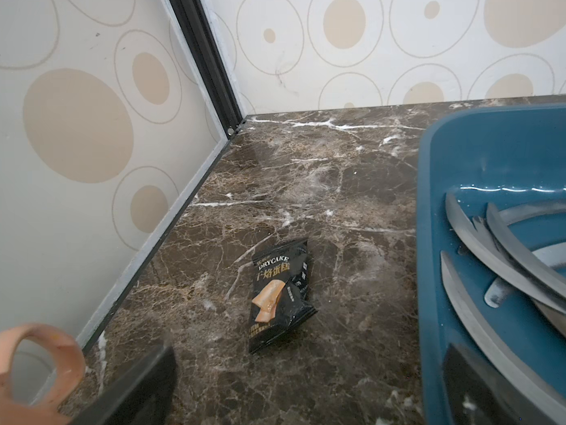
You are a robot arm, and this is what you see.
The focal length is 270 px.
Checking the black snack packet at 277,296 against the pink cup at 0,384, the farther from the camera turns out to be the black snack packet.
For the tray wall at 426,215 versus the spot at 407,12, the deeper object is the spot at 407,12.
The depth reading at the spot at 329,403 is 16.4 centimetres.
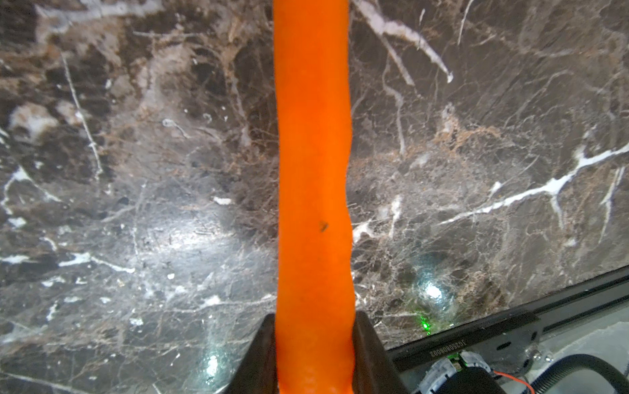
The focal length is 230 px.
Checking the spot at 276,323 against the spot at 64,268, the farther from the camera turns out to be the spot at 64,268.
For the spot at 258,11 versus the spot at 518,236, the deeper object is the spot at 518,236.
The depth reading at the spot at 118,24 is 8.9 centimetres.
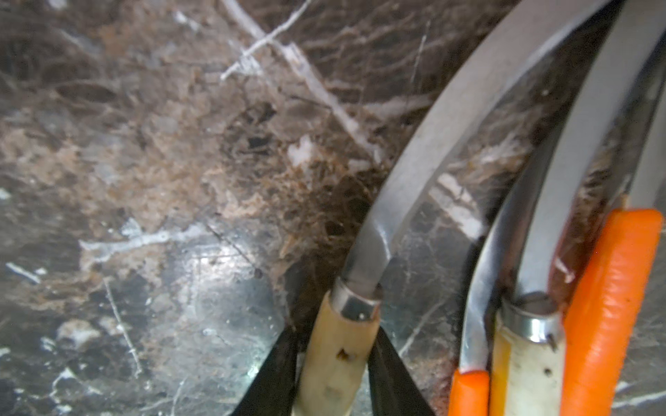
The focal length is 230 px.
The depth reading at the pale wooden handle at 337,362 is 7.5 centimetres.
